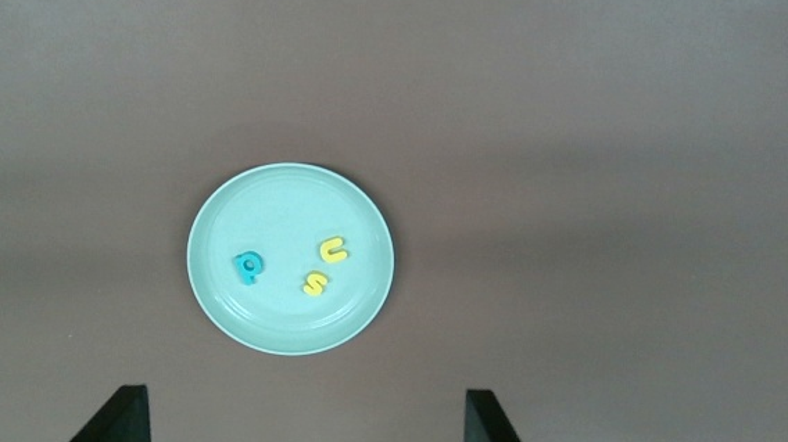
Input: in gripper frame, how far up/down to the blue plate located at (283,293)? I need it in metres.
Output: 0.072 m down
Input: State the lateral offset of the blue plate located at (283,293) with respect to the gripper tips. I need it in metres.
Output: 0.050 m left
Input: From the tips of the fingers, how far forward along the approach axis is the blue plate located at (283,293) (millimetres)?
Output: roughly 376 mm
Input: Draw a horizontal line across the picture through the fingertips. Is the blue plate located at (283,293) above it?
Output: yes
